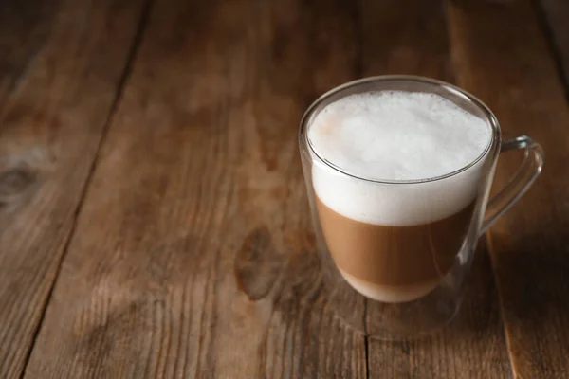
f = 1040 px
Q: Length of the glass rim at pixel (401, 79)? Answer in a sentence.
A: The longest visible dimension of the glass rim at pixel (401, 79) is 8.6 cm.
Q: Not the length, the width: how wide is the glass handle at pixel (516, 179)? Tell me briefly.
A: The glass handle at pixel (516, 179) measures 2.1 cm across.
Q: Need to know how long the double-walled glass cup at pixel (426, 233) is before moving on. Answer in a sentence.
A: From one end to the other, the double-walled glass cup at pixel (426, 233) is roughly 11.2 cm.
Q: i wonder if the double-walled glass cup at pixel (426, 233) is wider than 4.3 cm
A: Yes.
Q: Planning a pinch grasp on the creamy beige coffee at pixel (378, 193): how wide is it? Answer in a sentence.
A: The true width of the creamy beige coffee at pixel (378, 193) is 6.8 cm.
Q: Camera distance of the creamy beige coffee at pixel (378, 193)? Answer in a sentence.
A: The distance from the camera to the creamy beige coffee at pixel (378, 193) is 41.4 cm.
